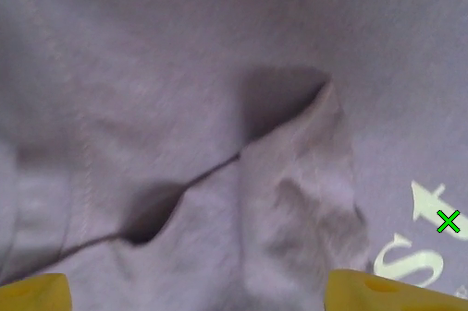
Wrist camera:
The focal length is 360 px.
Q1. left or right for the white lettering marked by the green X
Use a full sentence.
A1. In the photo, the white lettering marked by the green X is found to the right of the gripper.

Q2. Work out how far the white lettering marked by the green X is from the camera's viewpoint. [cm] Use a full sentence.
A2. The distance from the camera to the white lettering marked by the green X comes out to 14.4 centimeters.

